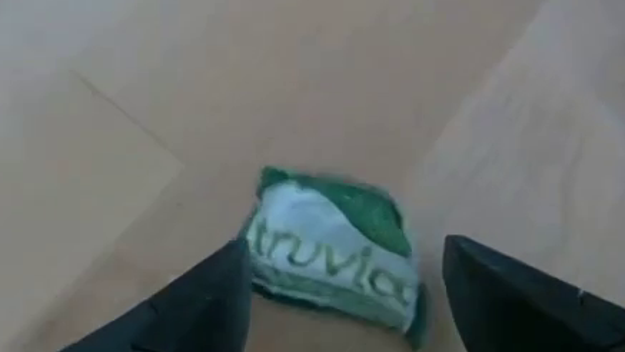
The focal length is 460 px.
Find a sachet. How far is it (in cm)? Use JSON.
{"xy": [336, 249], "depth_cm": 9.9}
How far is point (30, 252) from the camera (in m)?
0.106
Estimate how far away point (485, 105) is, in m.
0.120
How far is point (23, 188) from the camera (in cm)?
11.1
